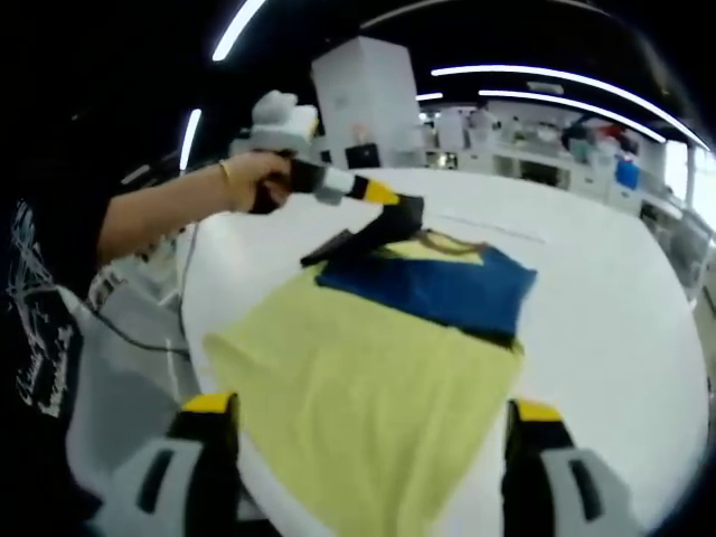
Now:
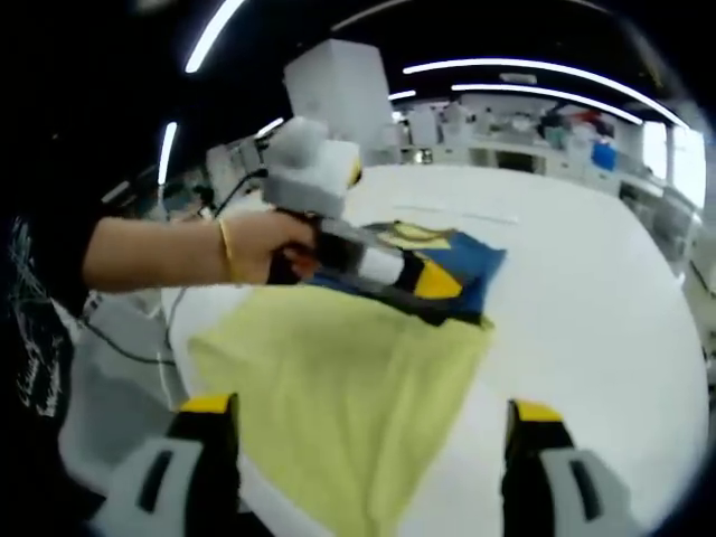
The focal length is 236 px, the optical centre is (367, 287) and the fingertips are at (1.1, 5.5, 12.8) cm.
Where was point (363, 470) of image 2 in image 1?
[389, 484]
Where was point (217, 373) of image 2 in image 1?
[236, 375]
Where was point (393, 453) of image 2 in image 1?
[423, 470]
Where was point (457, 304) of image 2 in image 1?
[488, 324]
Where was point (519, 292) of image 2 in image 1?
[548, 316]
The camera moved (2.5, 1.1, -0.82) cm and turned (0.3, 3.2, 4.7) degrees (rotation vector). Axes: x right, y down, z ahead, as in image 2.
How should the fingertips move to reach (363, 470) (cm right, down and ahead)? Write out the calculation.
Same point in image 1: (389, 484)
Lens distortion: too large to triangulate
Estimated depth ≈ 13.5 cm
Right of the camera ≈ -0.3 cm
Down from the camera ≈ 13.5 cm
Offset = (right, down, depth) - fingertips = (-0.3, 13.5, 13.5) - (1.1, 5.5, 12.8) = (-1.4, 8.0, 0.7) cm
Is that point where the fingertips would close? no
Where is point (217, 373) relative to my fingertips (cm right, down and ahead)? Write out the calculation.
Same point in image 1: (236, 375)
Lens distortion: too large to triangulate
Estimated depth ≈ 23.7 cm
Right of the camera ≈ -18.7 cm
Down from the camera ≈ 10.8 cm
Offset = (right, down, depth) - fingertips = (-18.7, 10.8, 23.7) - (1.1, 5.5, 12.8) = (-19.8, 5.3, 10.9) cm
Is that point where the fingertips would close? no
